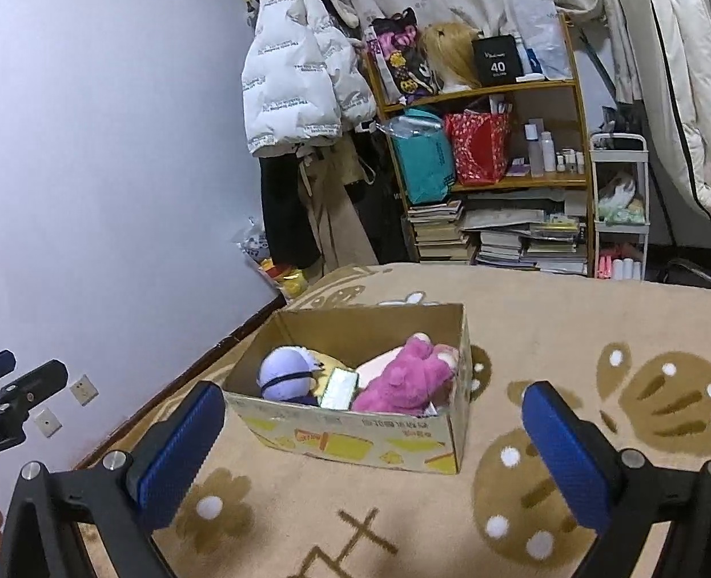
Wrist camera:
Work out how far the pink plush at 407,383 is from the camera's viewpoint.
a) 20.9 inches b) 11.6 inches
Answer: b
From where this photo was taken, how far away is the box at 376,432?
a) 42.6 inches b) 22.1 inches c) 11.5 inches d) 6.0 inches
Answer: c
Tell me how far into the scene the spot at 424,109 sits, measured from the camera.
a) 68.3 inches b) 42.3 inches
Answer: b
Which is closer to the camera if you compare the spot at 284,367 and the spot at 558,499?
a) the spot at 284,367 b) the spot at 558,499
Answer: b
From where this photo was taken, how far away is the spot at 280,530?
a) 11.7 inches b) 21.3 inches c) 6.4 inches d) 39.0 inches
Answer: a
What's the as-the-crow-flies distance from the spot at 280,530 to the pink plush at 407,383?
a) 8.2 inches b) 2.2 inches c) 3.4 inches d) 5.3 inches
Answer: a
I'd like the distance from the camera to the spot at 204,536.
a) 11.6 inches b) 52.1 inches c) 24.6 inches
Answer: a
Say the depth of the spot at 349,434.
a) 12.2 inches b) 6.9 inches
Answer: a
